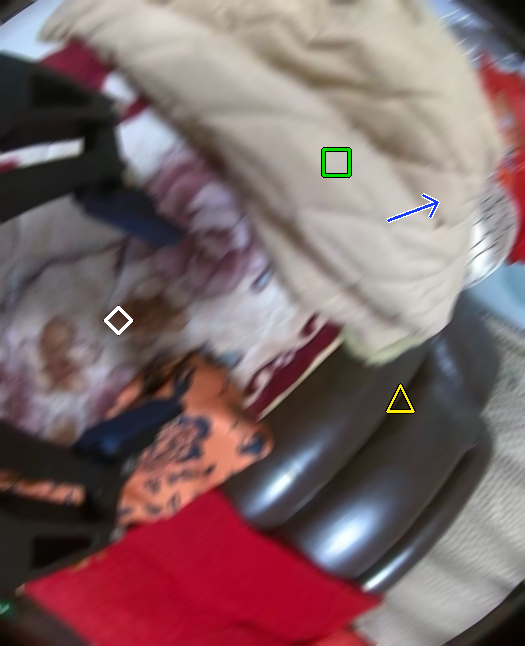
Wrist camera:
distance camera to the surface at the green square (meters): 0.09
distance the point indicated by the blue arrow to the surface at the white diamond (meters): 0.21
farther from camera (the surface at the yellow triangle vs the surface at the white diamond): surface at the yellow triangle
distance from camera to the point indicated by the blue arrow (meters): 0.11
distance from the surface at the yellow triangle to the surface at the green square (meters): 0.46
